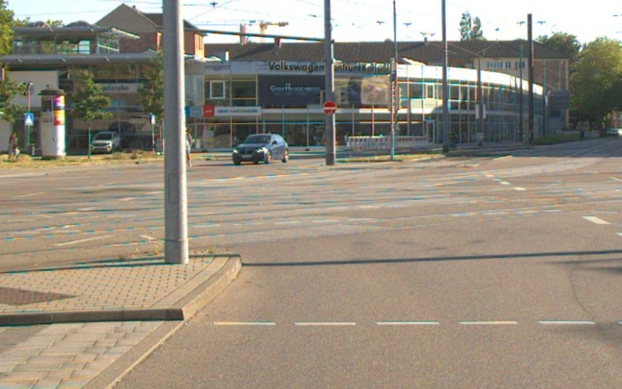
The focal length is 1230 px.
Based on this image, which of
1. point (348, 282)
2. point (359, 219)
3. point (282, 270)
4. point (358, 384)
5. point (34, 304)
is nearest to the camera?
point (358, 384)

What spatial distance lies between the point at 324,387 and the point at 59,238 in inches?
459

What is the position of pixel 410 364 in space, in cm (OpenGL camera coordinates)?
(68, -111, -846)

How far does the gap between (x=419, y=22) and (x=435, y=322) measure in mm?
40172

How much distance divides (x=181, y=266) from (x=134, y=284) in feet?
5.73

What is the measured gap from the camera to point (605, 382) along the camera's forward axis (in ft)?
25.7

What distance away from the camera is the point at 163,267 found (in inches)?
526

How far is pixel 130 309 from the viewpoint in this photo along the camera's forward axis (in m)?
10.3

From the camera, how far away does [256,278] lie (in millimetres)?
13348

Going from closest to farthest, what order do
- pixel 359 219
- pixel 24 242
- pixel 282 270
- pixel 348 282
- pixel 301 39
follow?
pixel 348 282, pixel 282 270, pixel 24 242, pixel 359 219, pixel 301 39

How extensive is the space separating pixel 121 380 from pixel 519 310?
4.57 meters

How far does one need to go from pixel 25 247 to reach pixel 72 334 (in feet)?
25.7

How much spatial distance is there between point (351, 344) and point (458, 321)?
4.87 feet

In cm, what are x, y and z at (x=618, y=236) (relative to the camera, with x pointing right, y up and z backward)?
(468, -62, -1859)

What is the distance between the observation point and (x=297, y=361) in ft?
28.3

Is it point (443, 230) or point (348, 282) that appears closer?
point (348, 282)

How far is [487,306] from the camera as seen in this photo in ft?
37.4

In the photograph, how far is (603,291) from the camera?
12665 millimetres

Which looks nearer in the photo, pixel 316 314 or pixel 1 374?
pixel 1 374

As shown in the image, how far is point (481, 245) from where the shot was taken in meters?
17.2

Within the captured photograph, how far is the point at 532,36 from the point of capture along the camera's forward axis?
59.2m

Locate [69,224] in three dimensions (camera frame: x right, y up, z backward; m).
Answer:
(-4.17, -0.49, -21.81)

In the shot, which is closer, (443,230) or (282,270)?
(282,270)
